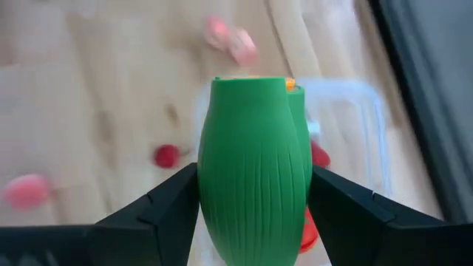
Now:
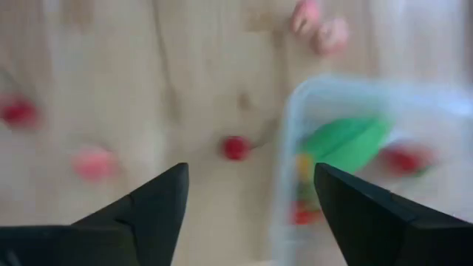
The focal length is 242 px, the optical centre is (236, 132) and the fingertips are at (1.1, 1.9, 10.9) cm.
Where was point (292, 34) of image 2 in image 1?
[209, 48]
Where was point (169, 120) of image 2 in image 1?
[103, 139]
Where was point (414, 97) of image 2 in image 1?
[324, 91]
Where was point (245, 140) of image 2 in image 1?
[176, 148]
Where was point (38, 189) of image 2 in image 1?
out of view
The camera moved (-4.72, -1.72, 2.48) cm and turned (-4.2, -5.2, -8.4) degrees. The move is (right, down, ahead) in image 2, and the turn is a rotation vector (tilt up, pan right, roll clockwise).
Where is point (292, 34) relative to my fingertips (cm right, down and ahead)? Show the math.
Match in image 1: (209, 48)
Lens distortion: small
With the camera's turn undone = (209, 48) rotated by (4.2, 5.2, 8.4) degrees = (245, 26)
Disparity in x = 245 - 292 = -47 px
Pixels from centre = 245 - 236 = 9 px
Depth = (focal length · move right - pixels from centre · move ahead) / disparity = (242 · (-4.72) - 9 · 2.48) / (-47) = (-1142.24 - 22.32) / (-47) = -1164.56 / (-47) = 24.8 cm
Right of the camera ≈ 5.8 cm
Down from the camera ≈ -10.2 cm
Offset = (right, down, depth) - fingertips = (5.8, -10.2, 24.8) - (1.1, 1.9, 10.9) = (4.7, -12.1, 13.9) cm
Is that point where the fingertips would close? no
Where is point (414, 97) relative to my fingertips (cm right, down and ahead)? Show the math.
Match in image 1: (324, 91)
Lens distortion: small
With the camera's turn undone = (324, 91) rotated by (4.2, 5.2, 8.4) degrees = (358, 86)
Disparity in x = 358 - 414 = -56 px
Pixels from centre = 358 - 236 = 122 px
Depth = (focal length · move right - pixels from centre · move ahead) / disparity = (242 · (-4.72) - 122 · 2.48) / (-56) = (-1142.24 - 302.56) / (-56) = -1444.8 / (-56) = 25.8 cm
Right of the camera ≈ 19.3 cm
Down from the camera ≈ -3.9 cm
Offset = (right, down, depth) - fingertips = (19.3, -3.9, 25.8) - (1.1, 1.9, 10.9) = (18.2, -5.8, 14.9) cm
Is that point where the fingertips would close? no
